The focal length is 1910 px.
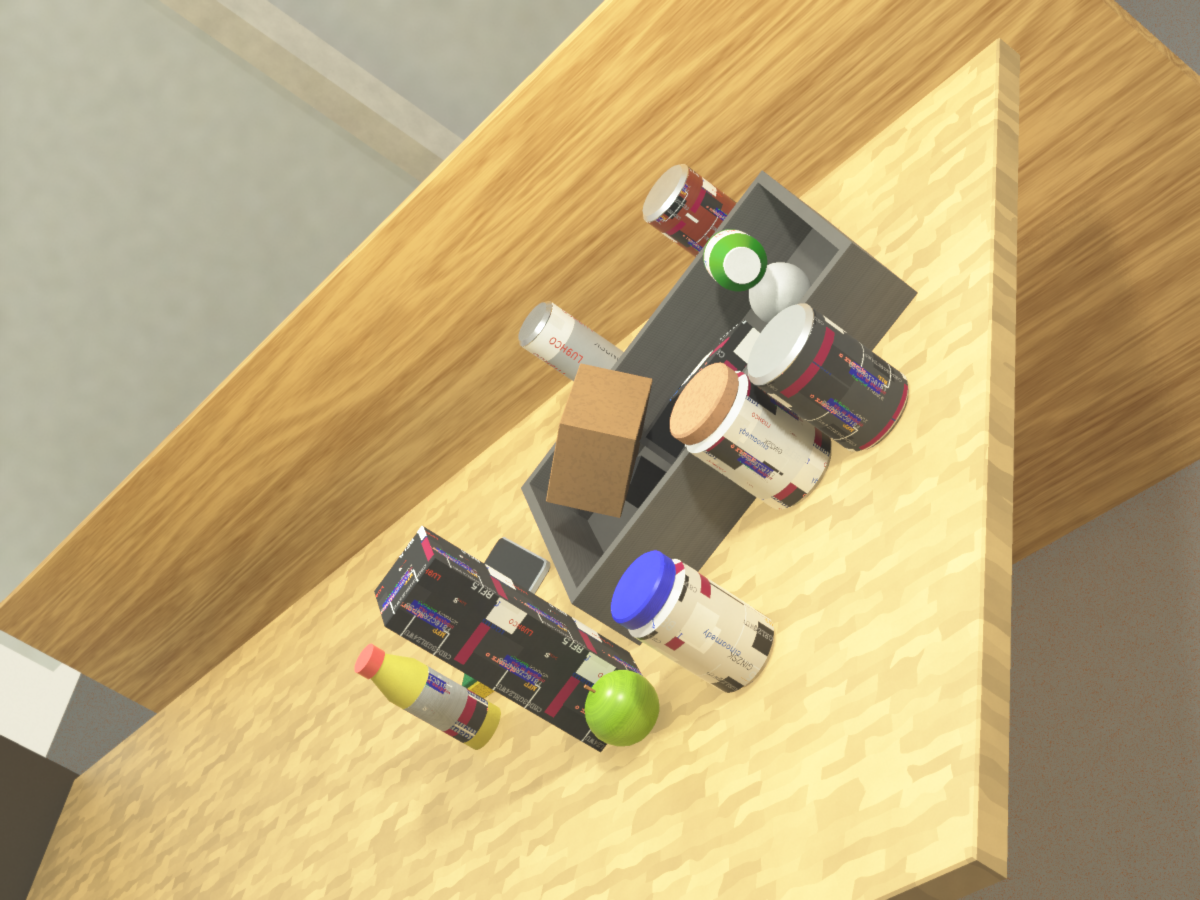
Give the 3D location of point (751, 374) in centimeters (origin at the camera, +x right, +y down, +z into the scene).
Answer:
(11.7, -5.8, 148.0)

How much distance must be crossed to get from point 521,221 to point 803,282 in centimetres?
58.4

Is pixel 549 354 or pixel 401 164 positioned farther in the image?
pixel 401 164

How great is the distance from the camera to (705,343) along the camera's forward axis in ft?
5.973

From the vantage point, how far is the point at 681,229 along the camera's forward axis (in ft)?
5.958

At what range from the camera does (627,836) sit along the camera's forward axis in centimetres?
148.4

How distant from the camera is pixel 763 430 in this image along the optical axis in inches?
59.24

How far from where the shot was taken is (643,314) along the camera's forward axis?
2273mm

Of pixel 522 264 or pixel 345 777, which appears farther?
pixel 522 264

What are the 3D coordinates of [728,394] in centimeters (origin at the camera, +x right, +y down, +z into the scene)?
(10.0, -4.3, 149.5)

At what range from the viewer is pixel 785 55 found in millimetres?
1973

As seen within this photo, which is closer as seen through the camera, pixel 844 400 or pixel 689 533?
pixel 844 400

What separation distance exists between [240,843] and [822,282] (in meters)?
1.039

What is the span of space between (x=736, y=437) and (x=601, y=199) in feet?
2.349

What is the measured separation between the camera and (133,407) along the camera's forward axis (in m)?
5.908

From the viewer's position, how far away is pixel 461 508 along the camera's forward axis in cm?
217.6

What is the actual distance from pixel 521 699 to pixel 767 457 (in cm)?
28.2

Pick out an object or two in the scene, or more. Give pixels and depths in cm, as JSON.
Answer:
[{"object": "bottle", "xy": [430, 696], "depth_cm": 175.5}]
